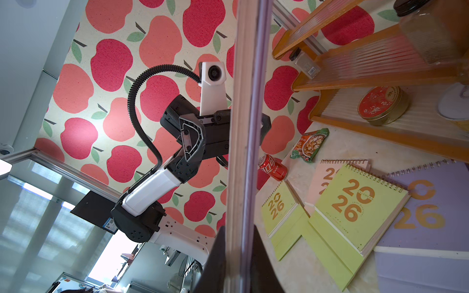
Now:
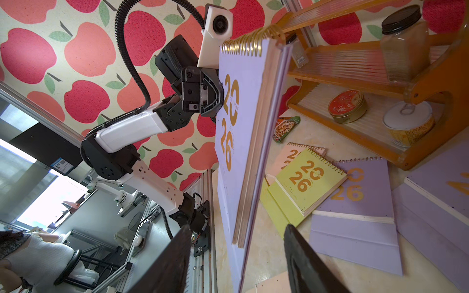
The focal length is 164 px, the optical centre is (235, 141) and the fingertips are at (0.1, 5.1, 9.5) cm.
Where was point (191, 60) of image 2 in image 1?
[191, 111]
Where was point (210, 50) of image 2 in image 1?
[209, 96]
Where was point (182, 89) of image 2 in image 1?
[183, 141]
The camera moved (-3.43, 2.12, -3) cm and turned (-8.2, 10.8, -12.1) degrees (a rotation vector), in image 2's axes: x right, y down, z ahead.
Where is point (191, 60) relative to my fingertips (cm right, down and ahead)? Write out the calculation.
Same point in image 1: (191, 111)
Lens distortion: small
Corrected for the turn = (191, 111) rotated by (8.2, -10.8, 12.1) degrees = (164, 70)
Disparity in x = 164 - 191 = -27 px
Pixels from centre = 164 - 235 = -71 px
Depth = (focal length * move right - pixels from centre * move ahead) / disparity = (164 * (-3.43) - (-71) * (-3)) / (-27) = (-562.52 - 213) / (-27) = -775.52 / (-27) = 28.7 cm
Right of the camera ≈ -7.7 cm
Down from the camera ≈ -13.2 cm
From the fingertips = (right, down, depth) - fingertips = (-7.7, -13.2, 28.7) - (0.1, 5.1, 9.5) = (-7.8, -18.3, 19.2) cm
Between the fingers? no
